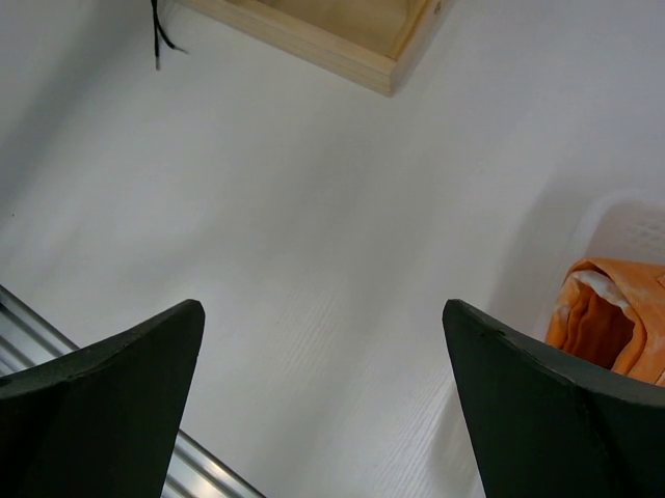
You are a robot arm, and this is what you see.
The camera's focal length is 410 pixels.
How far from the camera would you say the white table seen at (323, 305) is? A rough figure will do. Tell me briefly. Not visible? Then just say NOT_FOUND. The camera is 446 millimeters from the white table seen at (323, 305).
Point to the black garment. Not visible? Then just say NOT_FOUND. NOT_FOUND
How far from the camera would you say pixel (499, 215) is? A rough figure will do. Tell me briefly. Somewhere near 438 millimeters.
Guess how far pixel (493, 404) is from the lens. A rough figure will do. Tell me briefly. Approximately 106 millimeters.
